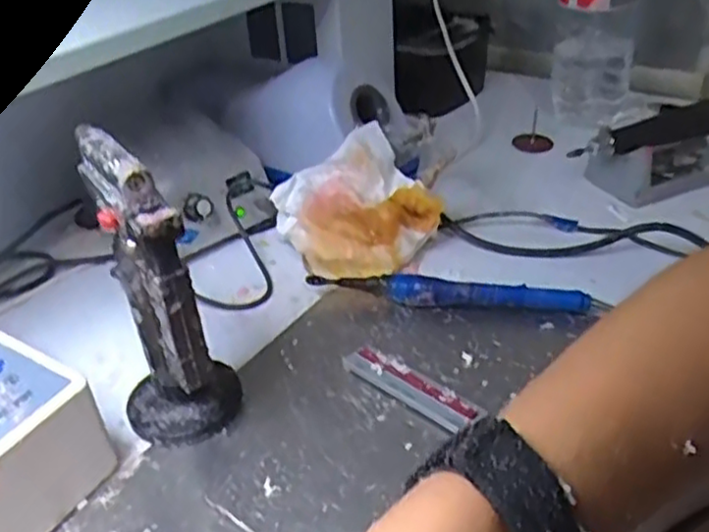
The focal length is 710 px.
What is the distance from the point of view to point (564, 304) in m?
0.433

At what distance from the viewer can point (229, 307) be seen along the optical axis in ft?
1.523

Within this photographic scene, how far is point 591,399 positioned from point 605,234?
31.2cm

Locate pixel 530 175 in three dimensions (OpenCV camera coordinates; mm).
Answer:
(143, -74, 581)

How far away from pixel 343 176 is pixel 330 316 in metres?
0.115

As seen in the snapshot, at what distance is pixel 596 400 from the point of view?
221 mm

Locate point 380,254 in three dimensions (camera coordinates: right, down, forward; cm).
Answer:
(1.7, -0.8, 47.5)

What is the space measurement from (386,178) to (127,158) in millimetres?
244

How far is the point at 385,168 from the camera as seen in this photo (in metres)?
0.521

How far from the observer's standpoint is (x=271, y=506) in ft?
1.069

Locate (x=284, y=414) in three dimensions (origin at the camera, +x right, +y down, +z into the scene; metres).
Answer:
(-0.037, 0.078, 0.373)

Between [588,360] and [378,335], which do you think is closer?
[588,360]

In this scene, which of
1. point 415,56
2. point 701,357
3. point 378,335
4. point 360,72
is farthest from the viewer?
point 415,56

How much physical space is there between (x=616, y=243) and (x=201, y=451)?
0.306 meters

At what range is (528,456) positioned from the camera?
195 millimetres

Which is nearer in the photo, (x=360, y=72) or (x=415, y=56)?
(x=360, y=72)

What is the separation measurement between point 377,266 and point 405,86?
354mm

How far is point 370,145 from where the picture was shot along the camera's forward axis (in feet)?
1.716

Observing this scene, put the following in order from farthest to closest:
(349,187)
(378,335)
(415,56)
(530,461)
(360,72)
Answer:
(415,56) → (360,72) → (349,187) → (378,335) → (530,461)

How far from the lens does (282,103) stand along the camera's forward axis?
0.584 m

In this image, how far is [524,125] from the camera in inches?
26.66

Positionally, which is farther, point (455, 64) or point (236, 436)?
point (455, 64)

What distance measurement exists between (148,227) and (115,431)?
0.446 feet
